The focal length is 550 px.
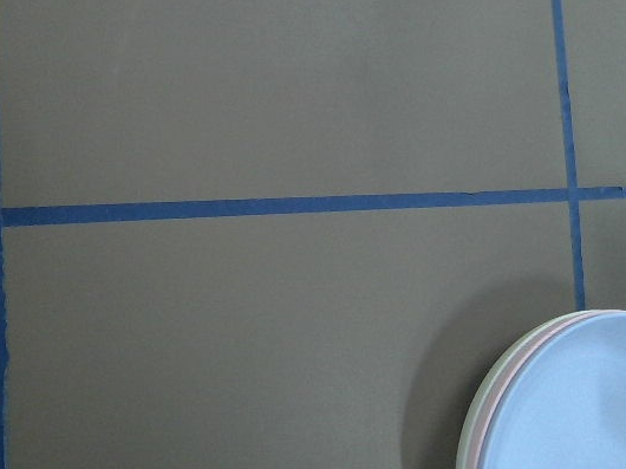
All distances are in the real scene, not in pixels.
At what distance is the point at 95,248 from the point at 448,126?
0.246 m

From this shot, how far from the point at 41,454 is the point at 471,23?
0.387 metres

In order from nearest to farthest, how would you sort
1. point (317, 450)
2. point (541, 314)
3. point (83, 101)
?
point (83, 101)
point (317, 450)
point (541, 314)

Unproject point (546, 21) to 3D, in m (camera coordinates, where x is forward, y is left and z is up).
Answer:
(0.422, -0.178, 0.163)

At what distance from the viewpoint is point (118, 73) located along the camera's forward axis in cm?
30.5

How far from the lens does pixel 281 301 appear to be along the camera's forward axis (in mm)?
339

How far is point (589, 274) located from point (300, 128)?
25.7 cm

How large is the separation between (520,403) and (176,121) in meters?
0.294

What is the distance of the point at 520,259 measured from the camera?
407mm

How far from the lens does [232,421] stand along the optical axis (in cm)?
32.6

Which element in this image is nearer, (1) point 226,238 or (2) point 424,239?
(1) point 226,238

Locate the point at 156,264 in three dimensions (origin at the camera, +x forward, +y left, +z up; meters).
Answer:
(0.312, 0.089, -0.017)

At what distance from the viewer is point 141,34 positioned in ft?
1.017

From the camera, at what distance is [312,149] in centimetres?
34.8

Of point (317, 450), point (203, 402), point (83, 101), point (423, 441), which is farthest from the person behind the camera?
point (423, 441)

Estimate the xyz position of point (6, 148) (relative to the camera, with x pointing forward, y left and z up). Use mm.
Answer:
(284, 162, 46)

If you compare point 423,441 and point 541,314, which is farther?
point 541,314

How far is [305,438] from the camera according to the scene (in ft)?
1.125

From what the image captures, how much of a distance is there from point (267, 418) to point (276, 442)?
16 mm

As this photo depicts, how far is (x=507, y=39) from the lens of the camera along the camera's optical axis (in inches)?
16.03

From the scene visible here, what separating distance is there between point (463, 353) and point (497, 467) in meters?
0.076

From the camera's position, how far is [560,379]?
398 millimetres

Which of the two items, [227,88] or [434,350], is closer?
[227,88]
